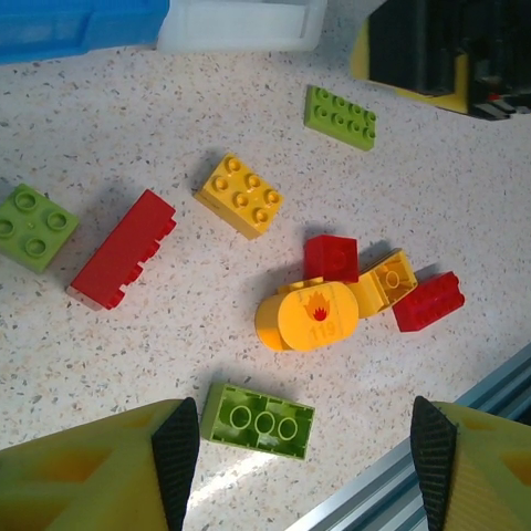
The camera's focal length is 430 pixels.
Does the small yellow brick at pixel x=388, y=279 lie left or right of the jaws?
right

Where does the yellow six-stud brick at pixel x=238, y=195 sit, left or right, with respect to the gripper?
left

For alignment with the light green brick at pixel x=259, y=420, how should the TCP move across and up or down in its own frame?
left: 1.1 inches / down: 5.0 inches

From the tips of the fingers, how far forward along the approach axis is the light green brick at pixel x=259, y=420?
about 4.7 inches

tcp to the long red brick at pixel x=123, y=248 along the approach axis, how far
about 5.0 inches

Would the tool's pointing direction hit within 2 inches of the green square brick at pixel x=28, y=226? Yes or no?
no

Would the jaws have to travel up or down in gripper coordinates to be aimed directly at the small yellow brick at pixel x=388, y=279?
down

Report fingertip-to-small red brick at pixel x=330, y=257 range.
about 8.2 inches

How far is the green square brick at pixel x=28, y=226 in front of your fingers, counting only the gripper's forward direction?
about 4.8 inches

